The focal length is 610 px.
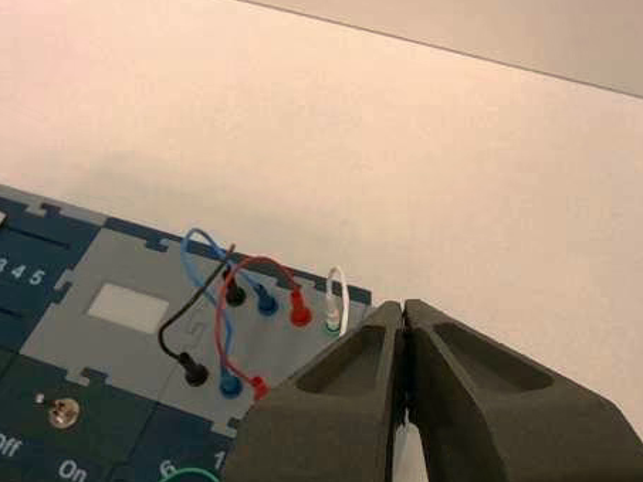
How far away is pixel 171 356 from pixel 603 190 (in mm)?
392

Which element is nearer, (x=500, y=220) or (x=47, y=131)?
(x=500, y=220)

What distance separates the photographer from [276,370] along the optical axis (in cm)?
37.4

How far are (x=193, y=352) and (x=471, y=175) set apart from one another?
299 mm

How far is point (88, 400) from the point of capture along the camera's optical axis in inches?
14.63

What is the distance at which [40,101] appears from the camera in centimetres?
62.9

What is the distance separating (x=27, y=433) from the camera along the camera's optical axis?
36.4cm

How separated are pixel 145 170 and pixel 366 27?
0.956 feet

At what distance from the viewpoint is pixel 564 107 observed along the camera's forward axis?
583mm

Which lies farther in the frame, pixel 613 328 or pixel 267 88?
pixel 267 88

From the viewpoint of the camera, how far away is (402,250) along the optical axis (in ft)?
1.652

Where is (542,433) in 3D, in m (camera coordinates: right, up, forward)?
(0.028, -0.024, 0.075)

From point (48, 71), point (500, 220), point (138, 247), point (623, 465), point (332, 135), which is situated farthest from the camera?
point (48, 71)

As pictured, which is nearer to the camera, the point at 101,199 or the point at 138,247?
the point at 138,247

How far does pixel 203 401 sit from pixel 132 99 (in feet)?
1.215

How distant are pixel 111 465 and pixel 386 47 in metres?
0.486

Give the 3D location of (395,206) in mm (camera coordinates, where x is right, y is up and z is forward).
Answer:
(66, 31, 530)

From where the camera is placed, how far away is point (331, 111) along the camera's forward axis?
0.598 meters

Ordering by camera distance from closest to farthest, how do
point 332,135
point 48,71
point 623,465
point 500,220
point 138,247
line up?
point 623,465 → point 138,247 → point 500,220 → point 332,135 → point 48,71

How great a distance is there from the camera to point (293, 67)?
2.087 ft

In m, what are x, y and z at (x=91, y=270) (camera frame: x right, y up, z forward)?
(-0.155, -0.019, 0.421)

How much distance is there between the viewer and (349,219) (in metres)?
0.525

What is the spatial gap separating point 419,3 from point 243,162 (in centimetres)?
24.9
